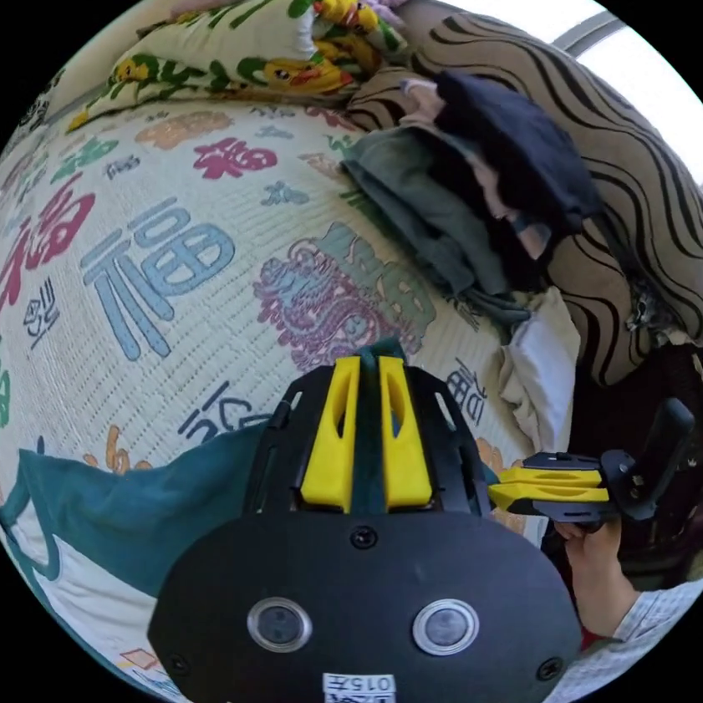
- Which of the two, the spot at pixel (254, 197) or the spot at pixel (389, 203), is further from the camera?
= spot at pixel (389, 203)
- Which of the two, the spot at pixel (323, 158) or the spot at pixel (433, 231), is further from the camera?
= spot at pixel (323, 158)
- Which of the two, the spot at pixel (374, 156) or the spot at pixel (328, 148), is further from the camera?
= spot at pixel (328, 148)
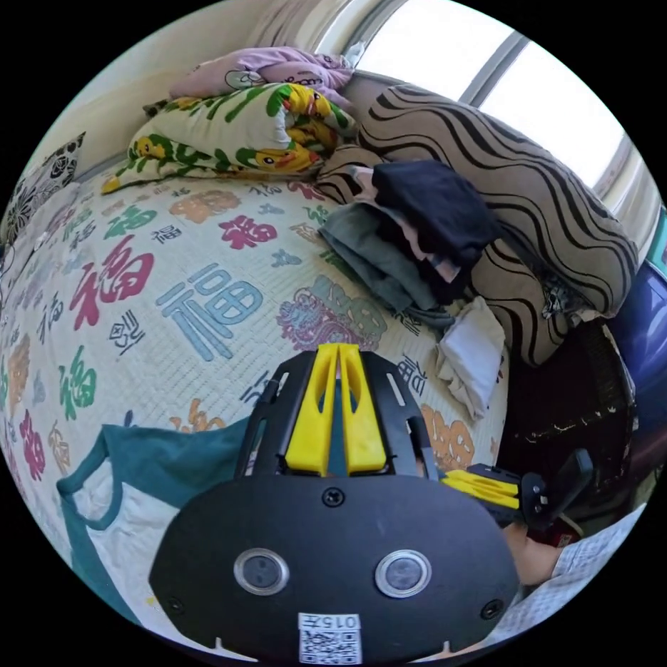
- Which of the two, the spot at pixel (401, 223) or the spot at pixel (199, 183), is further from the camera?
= spot at pixel (199, 183)
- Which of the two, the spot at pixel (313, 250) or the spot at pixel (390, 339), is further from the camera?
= spot at pixel (313, 250)
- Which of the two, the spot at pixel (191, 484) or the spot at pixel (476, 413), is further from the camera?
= spot at pixel (476, 413)
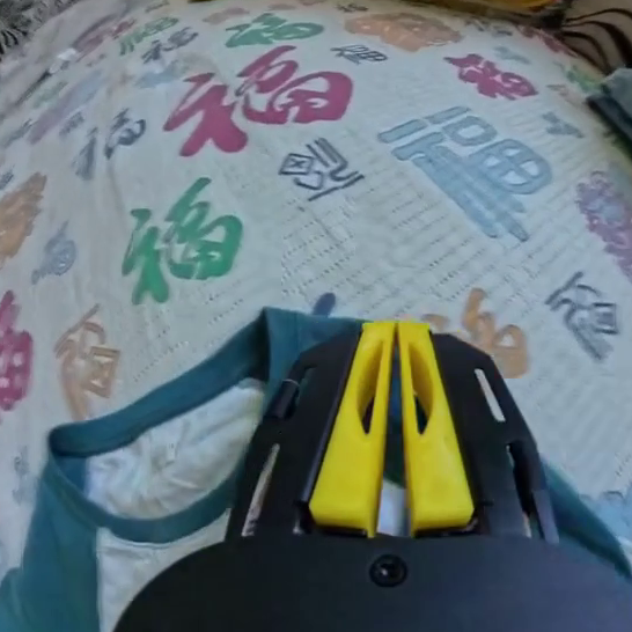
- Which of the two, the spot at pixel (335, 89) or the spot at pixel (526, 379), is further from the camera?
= spot at pixel (335, 89)
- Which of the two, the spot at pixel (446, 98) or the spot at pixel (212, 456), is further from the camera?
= spot at pixel (446, 98)
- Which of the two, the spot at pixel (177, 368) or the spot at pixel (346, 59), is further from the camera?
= spot at pixel (346, 59)
